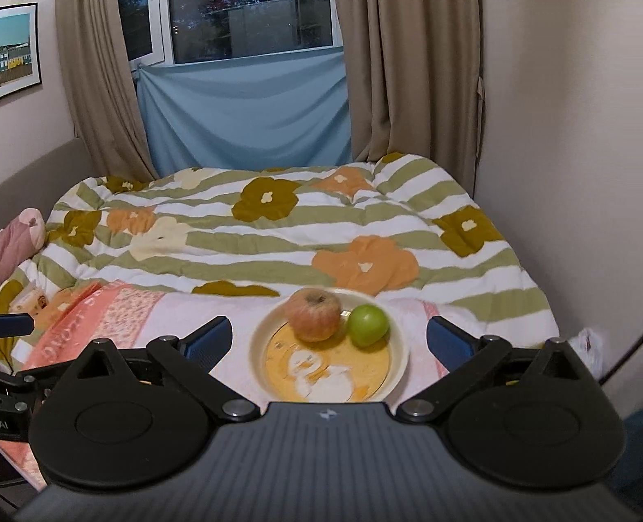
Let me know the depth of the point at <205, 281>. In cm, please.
81.3 centimeters.

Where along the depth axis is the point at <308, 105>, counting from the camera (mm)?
1379 millimeters.

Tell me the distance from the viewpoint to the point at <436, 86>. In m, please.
1.121 meters.

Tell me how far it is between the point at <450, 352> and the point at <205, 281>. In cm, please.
79.8 centimeters.

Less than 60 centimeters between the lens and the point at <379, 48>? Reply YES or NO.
NO.

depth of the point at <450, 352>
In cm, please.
10.8 centimeters.

